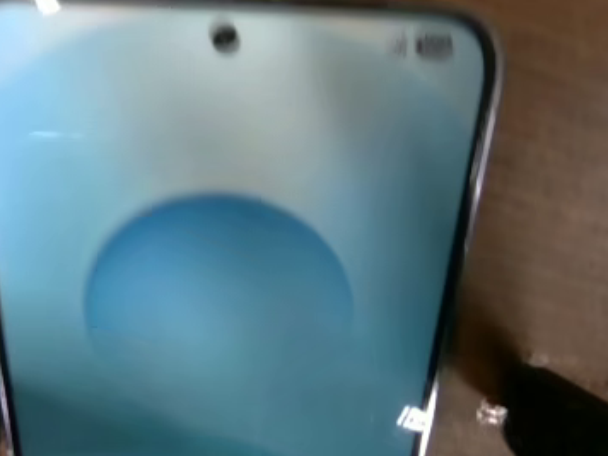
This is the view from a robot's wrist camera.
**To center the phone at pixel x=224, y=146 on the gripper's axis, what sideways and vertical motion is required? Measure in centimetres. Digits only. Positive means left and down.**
[+0.4, -4.6]

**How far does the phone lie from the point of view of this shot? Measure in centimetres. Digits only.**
7.3

